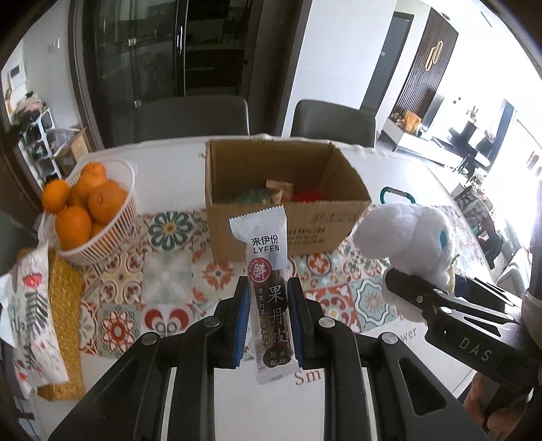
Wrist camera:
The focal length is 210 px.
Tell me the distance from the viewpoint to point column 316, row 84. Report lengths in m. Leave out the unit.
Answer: 1.160
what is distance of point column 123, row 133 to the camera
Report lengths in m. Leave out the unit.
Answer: 1.238
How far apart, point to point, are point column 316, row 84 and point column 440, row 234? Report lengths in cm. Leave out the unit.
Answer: 147.8
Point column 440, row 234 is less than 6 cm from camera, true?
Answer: No.
